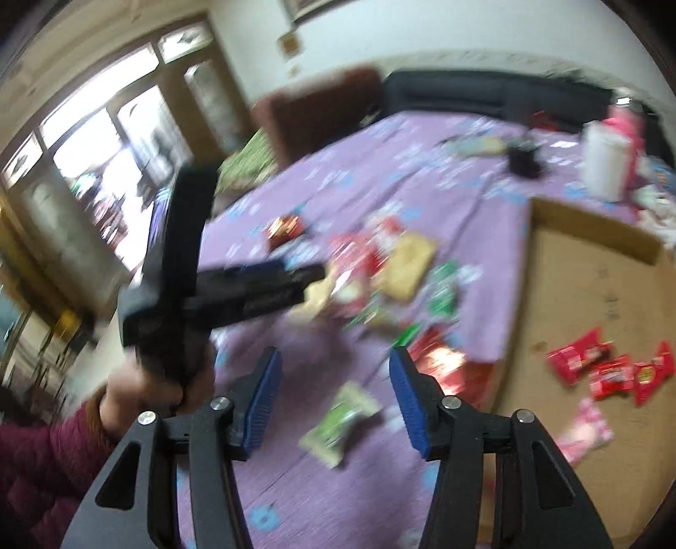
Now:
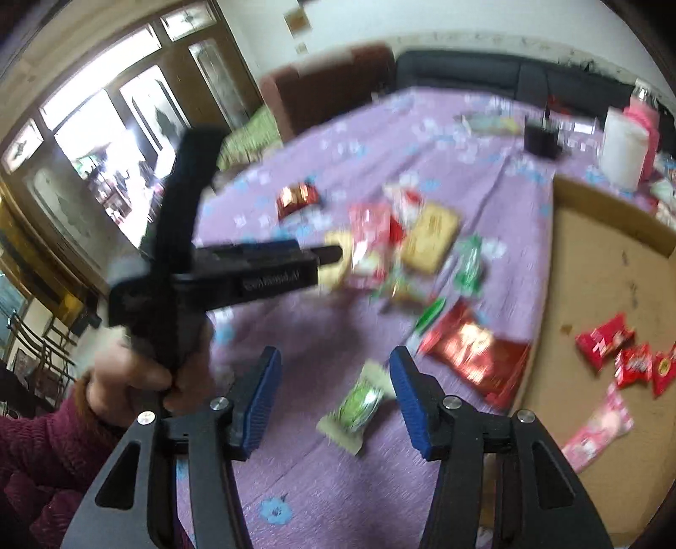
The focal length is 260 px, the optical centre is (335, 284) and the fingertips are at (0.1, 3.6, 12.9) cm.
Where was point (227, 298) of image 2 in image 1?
[228, 318]
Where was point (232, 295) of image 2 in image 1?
[232, 315]
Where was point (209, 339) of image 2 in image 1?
[213, 357]
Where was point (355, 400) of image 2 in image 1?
[335, 417]
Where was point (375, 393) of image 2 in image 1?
[353, 411]
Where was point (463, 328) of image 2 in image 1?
[435, 351]
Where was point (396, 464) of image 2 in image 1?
[373, 476]
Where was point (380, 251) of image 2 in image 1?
[359, 281]
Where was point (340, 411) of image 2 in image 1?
[322, 428]
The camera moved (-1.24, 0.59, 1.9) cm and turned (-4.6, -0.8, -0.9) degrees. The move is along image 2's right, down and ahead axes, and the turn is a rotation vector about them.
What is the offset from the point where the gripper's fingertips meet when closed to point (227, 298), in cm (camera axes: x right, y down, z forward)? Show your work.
In image 1: (228, 318)
Lens distortion: small
Corrected for the turn = (228, 318) rotated by (4.6, 0.8, 0.9) degrees = (233, 295)
Parallax in x = 233 - 227 = 6 px, too small to triangulate
Depth ~ 12.3 cm
Right of the camera ~ -5.4 cm
Down from the camera ~ 0.7 cm
Offset = (right, down, depth) - fingertips = (-5.4, 0.7, 12.3) - (0.1, 3.6, 12.9) = (-5.5, -2.9, -0.6) cm
Is that point where the fingertips would close? no
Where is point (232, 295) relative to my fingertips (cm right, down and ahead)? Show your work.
In image 1: (232, 315)
Lens distortion: small
Corrected for the turn = (232, 315) rotated by (4.6, 0.8, 0.9) degrees = (236, 292)
Parallax in x = 236 - 232 = 4 px, too small to triangulate
Depth ~ 12.4 cm
Right of the camera ~ -5.2 cm
Down from the camera ~ 0.6 cm
Offset = (right, down, depth) - fingertips = (-5.2, 0.6, 12.4) - (0.1, 3.6, 12.9) = (-5.3, -3.0, -0.5) cm
Is that point where the fingertips would close? no
